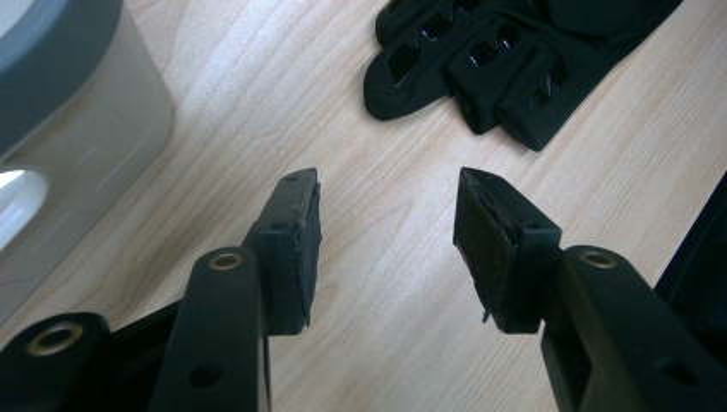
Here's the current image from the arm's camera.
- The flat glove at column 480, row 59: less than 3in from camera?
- No.
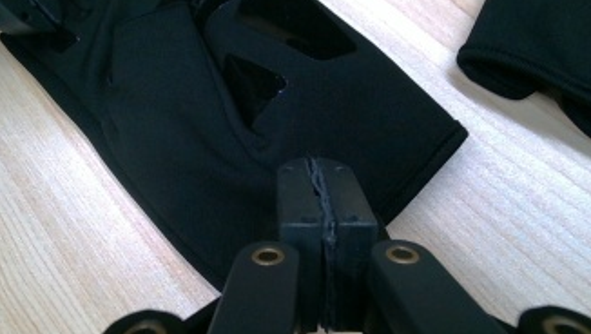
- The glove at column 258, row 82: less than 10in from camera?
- Yes.
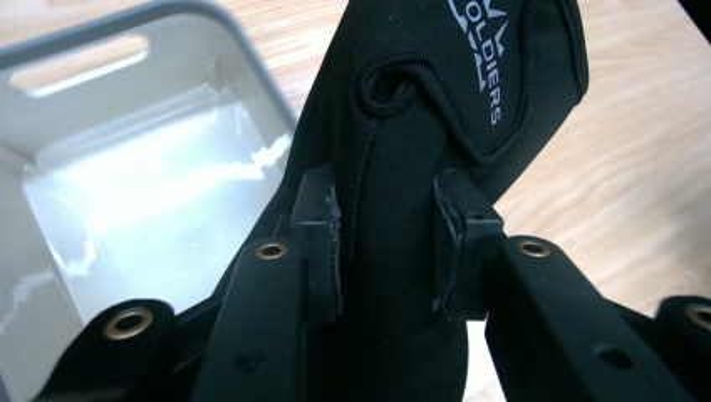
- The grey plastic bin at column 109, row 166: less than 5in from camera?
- No.
